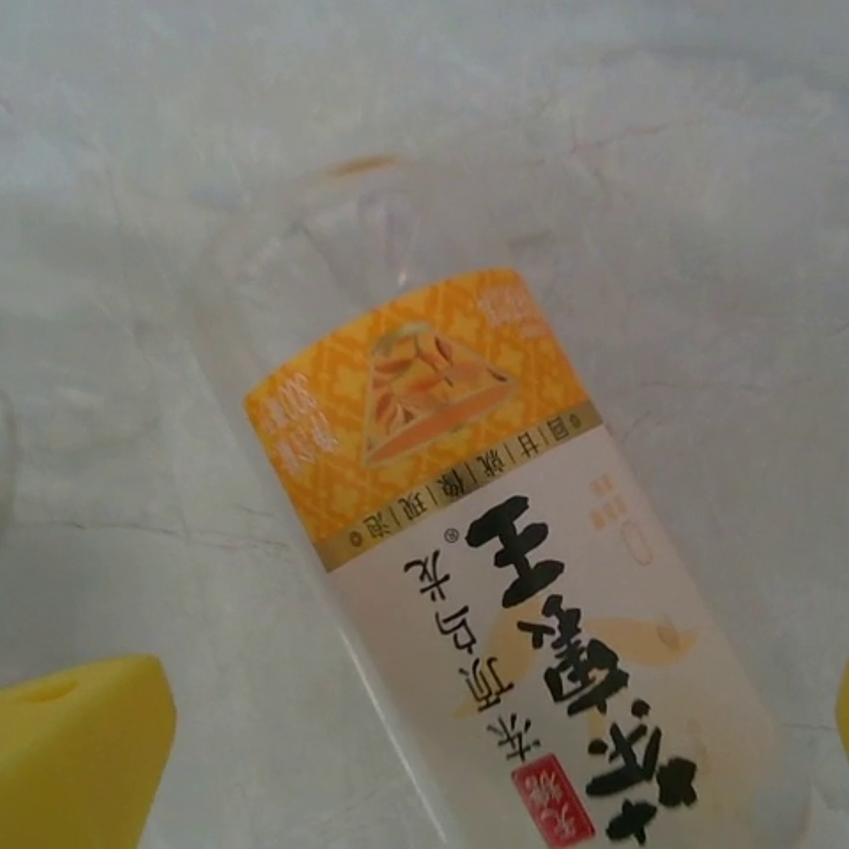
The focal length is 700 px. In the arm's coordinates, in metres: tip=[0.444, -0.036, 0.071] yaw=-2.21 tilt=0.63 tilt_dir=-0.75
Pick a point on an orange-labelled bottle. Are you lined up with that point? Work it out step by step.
Orange-labelled bottle: pixel (501, 582)
Where the gripper would land if it went straight down: (503, 688)
Gap right in the image: about 0.000 m
Gap up in the image: about 0.014 m
Image right, in the arm's axes = (cos(yaw), sin(yaw)) = (cos(-2.21), sin(-2.21)) = (-0.597, -0.803)
Image up, in the arm's axes = (-sin(yaw), cos(yaw)) = (0.803, -0.597)
Move = gap right * image right + gap up * image up = 0.000 * (-0.597, -0.803) + 0.014 * (0.803, -0.597) = (0.011, -0.008) m
Goal = tip + move = (0.444, -0.036) + (0.011, -0.008) = (0.455, -0.044) m
Distance to move = sqrt(0.011^2 + (-0.008)^2) = 0.014 m
Lined up (within 0.02 m)? 0.014 < 0.02, so yes
